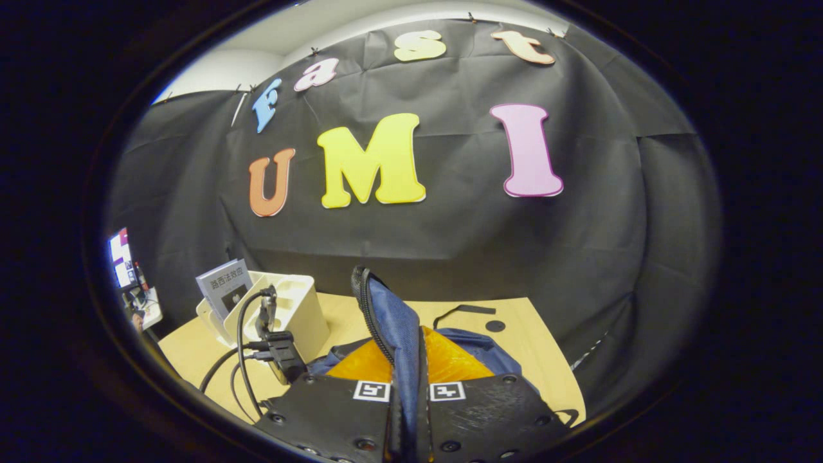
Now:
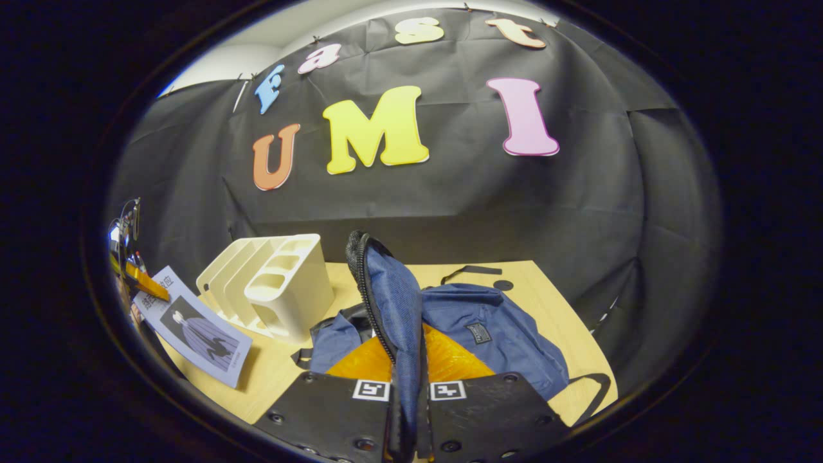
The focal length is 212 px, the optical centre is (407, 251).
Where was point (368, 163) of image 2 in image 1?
[363, 200]
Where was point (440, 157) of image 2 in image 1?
[437, 197]
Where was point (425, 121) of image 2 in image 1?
[423, 156]
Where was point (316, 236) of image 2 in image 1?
[310, 279]
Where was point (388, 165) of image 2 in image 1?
[383, 203]
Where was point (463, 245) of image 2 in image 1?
[457, 286]
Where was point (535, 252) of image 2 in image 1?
[530, 291]
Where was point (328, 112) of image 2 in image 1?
[323, 139]
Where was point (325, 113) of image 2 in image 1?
[320, 140]
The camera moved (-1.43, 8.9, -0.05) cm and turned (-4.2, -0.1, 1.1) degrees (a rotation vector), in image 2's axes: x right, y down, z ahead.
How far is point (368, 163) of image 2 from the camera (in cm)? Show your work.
In image 1: (363, 200)
Lens distortion: too large to triangulate
Depth ≈ 59.2 cm
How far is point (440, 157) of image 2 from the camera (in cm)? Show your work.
In image 1: (437, 197)
Lens distortion: too large to triangulate
Depth ≈ 52.5 cm
